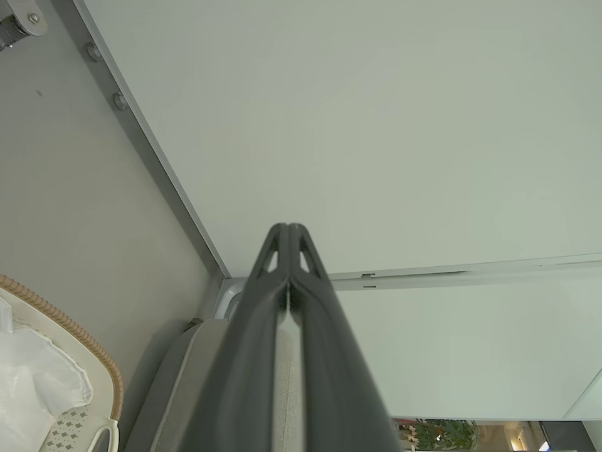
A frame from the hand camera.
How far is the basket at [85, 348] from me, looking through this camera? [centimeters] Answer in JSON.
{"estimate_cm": 38.2}
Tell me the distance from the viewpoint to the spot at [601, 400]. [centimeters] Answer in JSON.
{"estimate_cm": 111.4}
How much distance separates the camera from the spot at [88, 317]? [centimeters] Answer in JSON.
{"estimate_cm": 54.7}
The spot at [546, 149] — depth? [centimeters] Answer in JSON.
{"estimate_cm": 62.8}
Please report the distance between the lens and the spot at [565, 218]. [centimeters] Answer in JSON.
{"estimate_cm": 71.3}
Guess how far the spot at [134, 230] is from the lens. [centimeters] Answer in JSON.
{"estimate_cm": 71.0}
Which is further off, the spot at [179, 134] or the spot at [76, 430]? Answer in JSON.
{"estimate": "spot at [179, 134]"}
